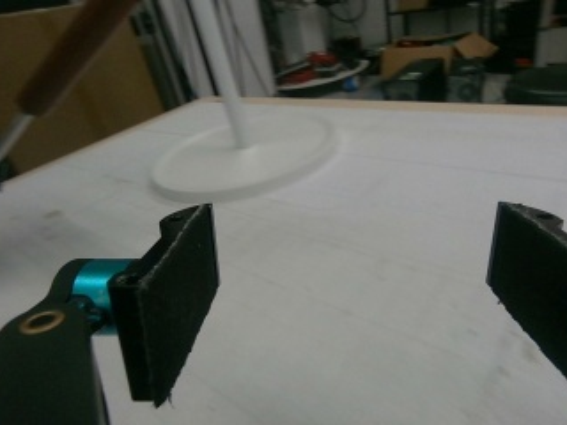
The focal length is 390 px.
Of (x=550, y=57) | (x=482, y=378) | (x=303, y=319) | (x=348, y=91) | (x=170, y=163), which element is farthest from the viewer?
(x=348, y=91)

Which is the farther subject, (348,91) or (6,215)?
(348,91)

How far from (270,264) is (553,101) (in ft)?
3.423

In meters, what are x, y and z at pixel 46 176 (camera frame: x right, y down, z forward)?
(-0.310, -0.048, 0.530)

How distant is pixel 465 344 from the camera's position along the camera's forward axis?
0.176 metres

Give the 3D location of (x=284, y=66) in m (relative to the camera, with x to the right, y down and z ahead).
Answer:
(0.012, -1.175, 3.097)

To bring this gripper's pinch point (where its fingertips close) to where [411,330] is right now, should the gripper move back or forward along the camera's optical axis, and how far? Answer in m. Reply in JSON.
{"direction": "forward", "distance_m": 0.079}

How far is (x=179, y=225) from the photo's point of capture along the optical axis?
8.9cm

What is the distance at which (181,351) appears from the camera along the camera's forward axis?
0.082 m

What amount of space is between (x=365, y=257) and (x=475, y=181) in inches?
4.76

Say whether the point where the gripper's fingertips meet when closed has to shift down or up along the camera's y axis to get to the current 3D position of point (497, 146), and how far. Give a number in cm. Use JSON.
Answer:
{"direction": "up", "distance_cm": 6.7}

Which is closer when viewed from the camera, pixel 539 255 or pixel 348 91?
pixel 539 255

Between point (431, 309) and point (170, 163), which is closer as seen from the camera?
point (431, 309)

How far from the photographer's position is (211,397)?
0.185 metres

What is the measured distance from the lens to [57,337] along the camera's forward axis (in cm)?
6.0

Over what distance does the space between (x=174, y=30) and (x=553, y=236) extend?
163.7 centimetres

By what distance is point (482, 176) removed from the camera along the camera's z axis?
0.971 feet

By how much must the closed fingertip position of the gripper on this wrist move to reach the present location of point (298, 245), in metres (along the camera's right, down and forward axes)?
(-0.007, 0.017, 0.162)

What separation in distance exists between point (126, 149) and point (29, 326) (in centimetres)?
53.6

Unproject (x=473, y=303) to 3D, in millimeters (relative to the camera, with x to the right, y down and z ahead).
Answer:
(100, 48, 194)

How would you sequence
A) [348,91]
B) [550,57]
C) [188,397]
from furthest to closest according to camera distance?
1. [348,91]
2. [550,57]
3. [188,397]

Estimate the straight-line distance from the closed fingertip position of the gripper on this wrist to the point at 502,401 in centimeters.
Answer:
10.8

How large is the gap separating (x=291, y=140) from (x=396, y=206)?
169 millimetres

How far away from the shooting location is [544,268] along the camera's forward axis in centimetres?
7.6

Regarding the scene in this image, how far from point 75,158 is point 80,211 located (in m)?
0.201

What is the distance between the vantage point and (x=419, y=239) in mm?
248

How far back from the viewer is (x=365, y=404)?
16.4 centimetres
